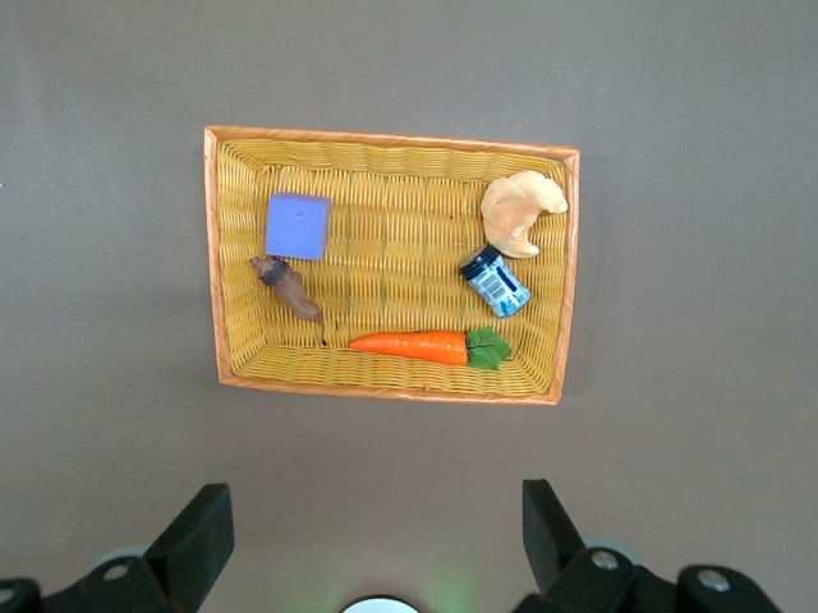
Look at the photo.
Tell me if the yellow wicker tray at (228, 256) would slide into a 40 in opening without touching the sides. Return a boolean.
True
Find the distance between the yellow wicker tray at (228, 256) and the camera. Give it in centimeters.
53.9 cm.
